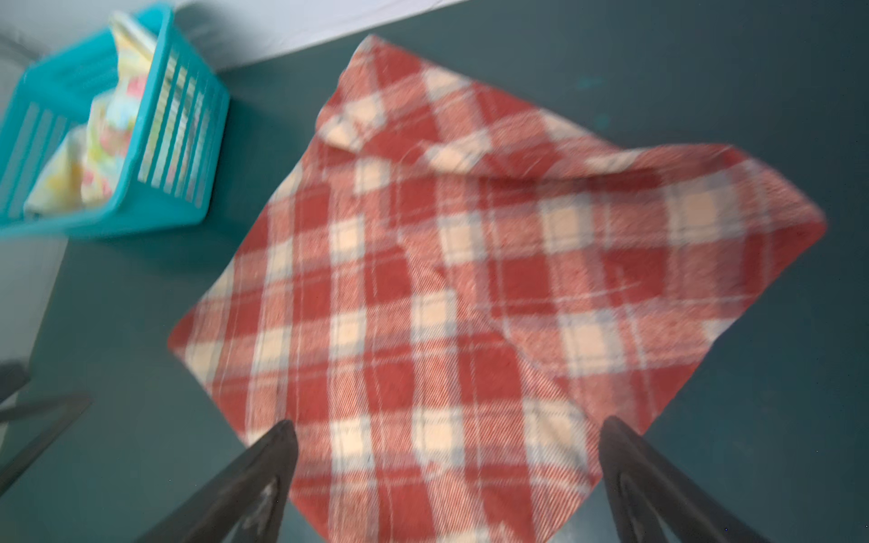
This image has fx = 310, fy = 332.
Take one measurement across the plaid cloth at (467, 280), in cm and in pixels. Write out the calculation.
True span ≈ 40.9 cm
Edge pixels: (312, 141), (624, 420)
Span in pixels = √((624 − 312)² + (420 − 141)²) = 419 px
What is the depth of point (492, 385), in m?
0.252
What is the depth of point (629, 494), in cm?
8.1
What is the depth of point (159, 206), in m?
0.357
